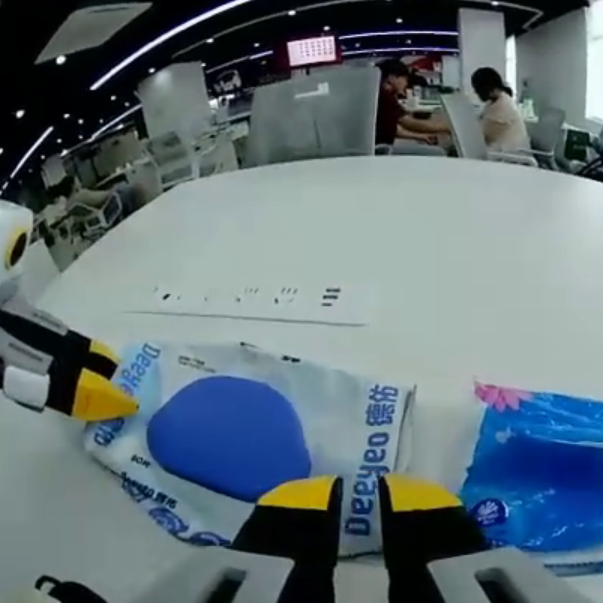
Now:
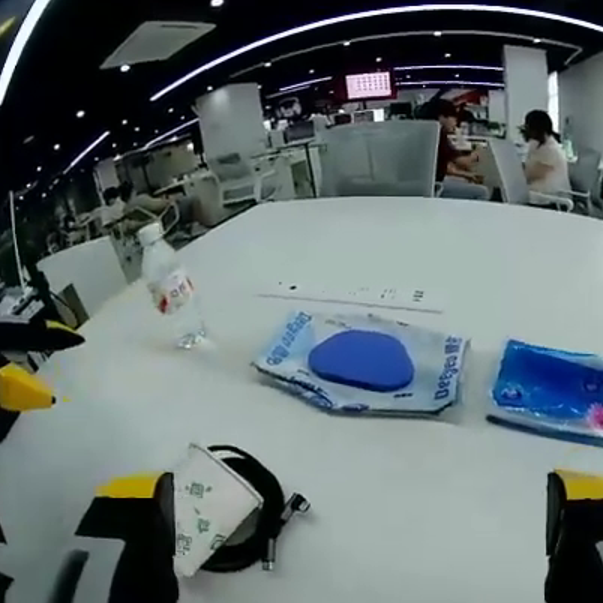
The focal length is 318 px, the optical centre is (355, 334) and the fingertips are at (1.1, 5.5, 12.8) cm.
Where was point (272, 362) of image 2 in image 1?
[101, 440]
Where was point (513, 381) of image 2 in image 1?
[493, 493]
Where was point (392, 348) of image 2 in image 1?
[273, 414]
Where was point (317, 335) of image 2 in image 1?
[164, 386]
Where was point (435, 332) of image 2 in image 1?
[350, 375]
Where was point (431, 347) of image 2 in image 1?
[342, 410]
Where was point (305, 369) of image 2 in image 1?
[143, 455]
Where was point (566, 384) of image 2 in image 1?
[587, 477]
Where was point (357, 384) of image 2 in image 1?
[219, 489]
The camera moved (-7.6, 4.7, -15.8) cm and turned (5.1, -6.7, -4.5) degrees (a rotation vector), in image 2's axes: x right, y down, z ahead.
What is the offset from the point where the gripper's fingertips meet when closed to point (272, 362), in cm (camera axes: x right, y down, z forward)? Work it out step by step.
In image 1: (101, 440)
Lens distortion: too large to triangulate
Depth by eye ≈ 34.2 cm
Right of the camera ≈ -9.1 cm
Down from the camera ≈ 3.0 cm
Offset = (right, down, depth) - fingertips = (-9.1, 3.0, 34.2) - (1.1, 5.5, 12.8) = (-10.2, -2.5, 21.4) cm
Would the fingertips close on that exact spot? no
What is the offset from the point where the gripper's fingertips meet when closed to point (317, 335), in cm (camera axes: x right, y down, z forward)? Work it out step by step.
In image 1: (164, 386)
Lens distortion: too large to triangulate
Depth by eye ≈ 37.7 cm
Right of the camera = (x - centre x) × depth / focal length = (317 - 355) × 37.7 / 318 = -4.5 cm
Down from the camera = (y - centre y) × depth / focal length = (335 - 334) × 37.7 / 318 = 0.1 cm
Offset = (right, down, depth) - fingertips = (-4.5, 0.1, 37.7) - (1.1, 5.5, 12.8) = (-5.6, -5.4, 24.9) cm
Would the fingertips close on that exact spot? no
